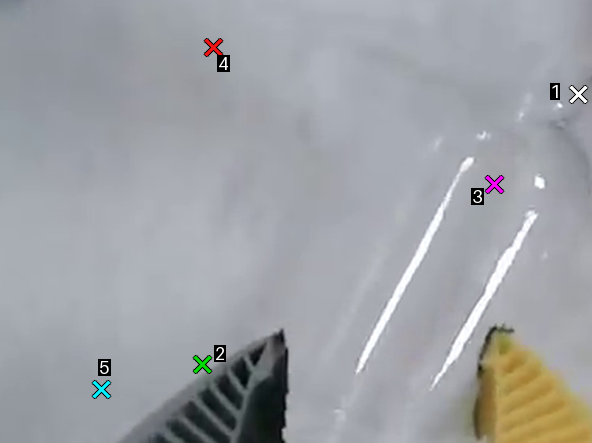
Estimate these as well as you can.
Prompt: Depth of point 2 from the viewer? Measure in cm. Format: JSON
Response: {"estimate_cm": 19.3}

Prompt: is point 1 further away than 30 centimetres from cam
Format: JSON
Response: {"estimate": false}

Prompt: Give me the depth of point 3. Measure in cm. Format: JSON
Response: {"estimate_cm": 18.2}

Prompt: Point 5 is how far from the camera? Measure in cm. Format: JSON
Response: {"estimate_cm": 19.5}

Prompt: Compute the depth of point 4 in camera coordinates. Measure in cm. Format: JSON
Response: {"estimate_cm": 18.1}

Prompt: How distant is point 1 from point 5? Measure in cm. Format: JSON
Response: {"estimate_cm": 14.9}

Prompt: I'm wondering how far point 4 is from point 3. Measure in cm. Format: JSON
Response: {"estimate_cm": 8.0}

